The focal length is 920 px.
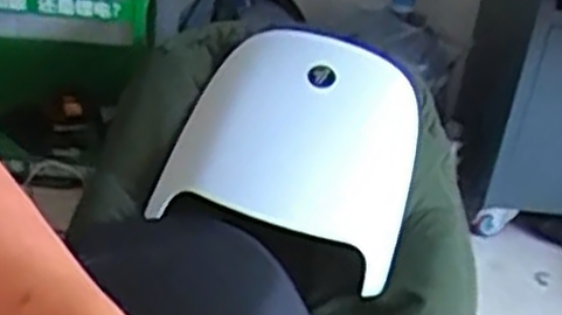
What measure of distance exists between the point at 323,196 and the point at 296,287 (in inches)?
8.64

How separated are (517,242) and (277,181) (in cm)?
59.6

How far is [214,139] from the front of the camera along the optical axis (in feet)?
4.884

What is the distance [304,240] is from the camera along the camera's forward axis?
57.15 inches

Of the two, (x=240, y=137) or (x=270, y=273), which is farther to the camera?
(x=240, y=137)

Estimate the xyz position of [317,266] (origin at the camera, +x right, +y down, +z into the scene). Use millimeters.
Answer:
(57, 173, 1459)

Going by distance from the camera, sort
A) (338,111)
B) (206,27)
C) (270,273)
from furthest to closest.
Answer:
(206,27) → (338,111) → (270,273)

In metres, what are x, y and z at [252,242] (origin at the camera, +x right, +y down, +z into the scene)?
(-0.041, 0.123, 1.346)

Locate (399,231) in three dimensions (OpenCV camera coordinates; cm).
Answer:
(18.7, 11.8, 145.8)

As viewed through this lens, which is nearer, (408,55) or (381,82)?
(381,82)

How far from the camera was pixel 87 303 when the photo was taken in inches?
15.22

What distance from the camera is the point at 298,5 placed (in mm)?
1819

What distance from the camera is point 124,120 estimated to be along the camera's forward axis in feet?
5.163

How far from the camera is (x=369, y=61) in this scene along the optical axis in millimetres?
1492

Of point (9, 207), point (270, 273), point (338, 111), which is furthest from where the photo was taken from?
point (338, 111)

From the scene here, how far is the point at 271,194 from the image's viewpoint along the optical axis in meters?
1.437

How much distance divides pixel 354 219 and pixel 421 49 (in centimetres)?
41.7

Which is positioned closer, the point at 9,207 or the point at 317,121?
the point at 9,207

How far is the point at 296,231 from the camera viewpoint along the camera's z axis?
4.644 feet

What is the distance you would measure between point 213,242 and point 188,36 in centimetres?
43.9

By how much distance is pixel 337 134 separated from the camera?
147.1 centimetres

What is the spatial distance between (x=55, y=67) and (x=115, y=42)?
0.142 meters

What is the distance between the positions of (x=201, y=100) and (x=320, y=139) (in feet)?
0.698
